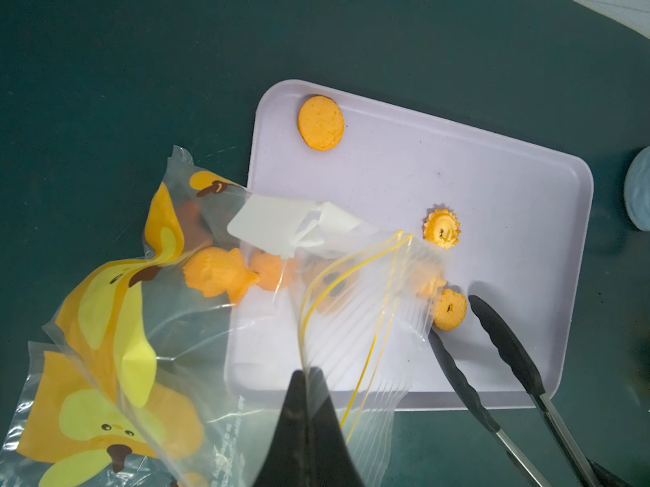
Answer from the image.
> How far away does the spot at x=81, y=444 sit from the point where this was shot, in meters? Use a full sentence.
The image puts the spot at x=81, y=444 at a depth of 0.206 m.
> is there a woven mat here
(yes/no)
no
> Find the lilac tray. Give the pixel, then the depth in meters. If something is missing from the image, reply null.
x=510, y=203, 0.308 m
